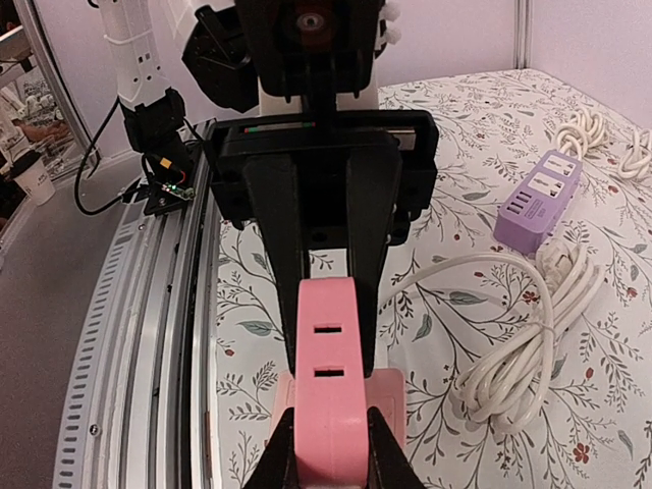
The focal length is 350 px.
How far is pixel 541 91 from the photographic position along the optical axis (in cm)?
54.8

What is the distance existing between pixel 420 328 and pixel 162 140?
0.418 m

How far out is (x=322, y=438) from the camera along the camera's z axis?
0.068 meters

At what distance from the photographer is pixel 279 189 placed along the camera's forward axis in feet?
0.393

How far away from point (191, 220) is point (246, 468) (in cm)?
31.0

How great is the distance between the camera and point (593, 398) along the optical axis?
0.181 meters

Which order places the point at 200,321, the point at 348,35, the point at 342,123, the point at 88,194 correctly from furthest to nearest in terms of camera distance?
the point at 88,194 > the point at 200,321 > the point at 342,123 > the point at 348,35

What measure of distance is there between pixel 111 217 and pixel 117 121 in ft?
0.935

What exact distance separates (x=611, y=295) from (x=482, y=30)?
666 millimetres

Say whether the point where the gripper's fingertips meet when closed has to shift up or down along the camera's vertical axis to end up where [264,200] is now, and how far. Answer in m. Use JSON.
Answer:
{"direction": "up", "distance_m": 0.067}

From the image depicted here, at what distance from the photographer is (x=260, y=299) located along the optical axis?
0.309m

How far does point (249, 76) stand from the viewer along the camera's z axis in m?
0.204

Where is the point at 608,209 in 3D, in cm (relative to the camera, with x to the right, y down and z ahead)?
(31.9, -3.8, 30.4)

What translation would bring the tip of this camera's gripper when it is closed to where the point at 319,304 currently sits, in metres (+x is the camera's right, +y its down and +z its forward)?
(-0.003, -0.036, 0.002)

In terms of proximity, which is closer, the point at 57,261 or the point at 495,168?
the point at 495,168

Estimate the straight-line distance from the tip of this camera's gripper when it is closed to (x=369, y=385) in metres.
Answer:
0.055

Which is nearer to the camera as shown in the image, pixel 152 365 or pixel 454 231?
pixel 152 365

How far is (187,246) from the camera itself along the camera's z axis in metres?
0.386

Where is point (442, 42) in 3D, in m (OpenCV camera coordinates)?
(0.250, -0.435, 0.642)

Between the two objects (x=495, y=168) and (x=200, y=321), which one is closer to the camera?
(x=200, y=321)

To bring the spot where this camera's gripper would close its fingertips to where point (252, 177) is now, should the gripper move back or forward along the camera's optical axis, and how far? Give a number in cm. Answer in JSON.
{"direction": "forward", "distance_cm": 2.9}

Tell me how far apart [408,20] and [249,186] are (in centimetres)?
67.8

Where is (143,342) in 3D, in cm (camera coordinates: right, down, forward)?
(-17.6, 9.6, 29.1)

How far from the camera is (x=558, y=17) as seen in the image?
0.507 metres

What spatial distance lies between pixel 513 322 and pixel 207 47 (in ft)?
1.004

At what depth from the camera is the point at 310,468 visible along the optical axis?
0.216 feet

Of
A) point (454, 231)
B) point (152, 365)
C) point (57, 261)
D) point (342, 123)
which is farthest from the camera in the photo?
point (57, 261)
